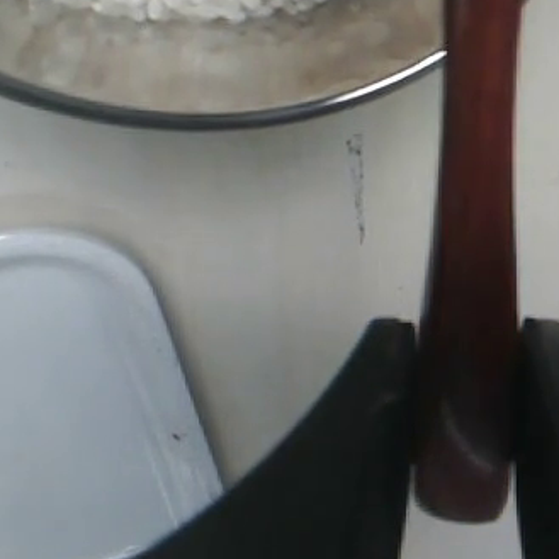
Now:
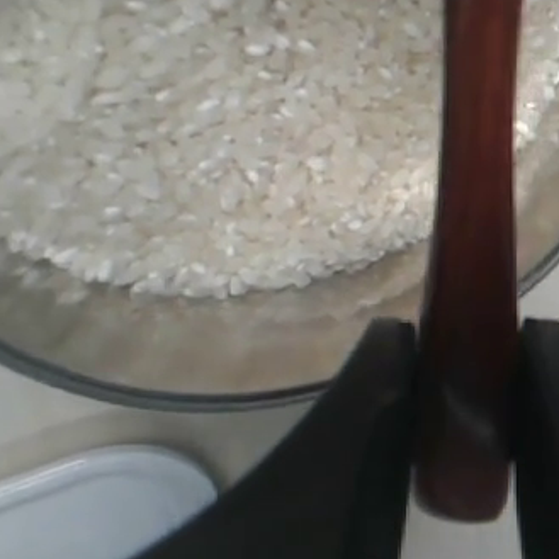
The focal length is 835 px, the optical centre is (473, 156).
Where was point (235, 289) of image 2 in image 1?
[154, 12]
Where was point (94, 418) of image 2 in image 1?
[16, 199]
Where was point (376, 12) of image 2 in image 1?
out of view
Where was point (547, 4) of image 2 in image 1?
out of view
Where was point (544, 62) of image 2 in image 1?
out of view
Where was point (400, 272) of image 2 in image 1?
[348, 18]
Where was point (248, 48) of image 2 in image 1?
out of view
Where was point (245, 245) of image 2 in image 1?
out of view
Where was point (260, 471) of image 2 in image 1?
on the gripper
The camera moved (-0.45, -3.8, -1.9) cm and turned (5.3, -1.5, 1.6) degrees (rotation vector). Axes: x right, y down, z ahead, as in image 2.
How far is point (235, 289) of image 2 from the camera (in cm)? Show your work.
In image 1: (154, 12)
Lens distortion: small
With the camera's turn undone = (154, 12) rotated by (-5.3, 1.5, -1.6) degrees = (179, 100)
Parallax in y = 100 - 289 = -189 px
Pixels from centre = 100 - 156 = -56 px
Depth = (focal length · move down - pixels from centre · move ahead) / parallax = (835 · (-3.8) - (-56) · (-1.9)) / (-189) = (-3173 - 106.4) / (-189) = -3279.4 / (-189) = 17.4 cm
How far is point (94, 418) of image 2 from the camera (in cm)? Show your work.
In image 1: (16, 199)
Lens distortion: small
With the camera's turn undone = (16, 199) rotated by (-5.3, 1.5, -1.6) degrees = (42, 288)
Parallax in y = 288 - 418 = -130 px
Pixels from centre = 288 - 156 = 132 px
Depth = (focal length · move down - pixels from centre · move ahead) / parallax = (835 · (-3.8) - 132 · (-1.9)) / (-130) = (-3173 - (-250.8)) / (-130) = -2922.2 / (-130) = 22.5 cm
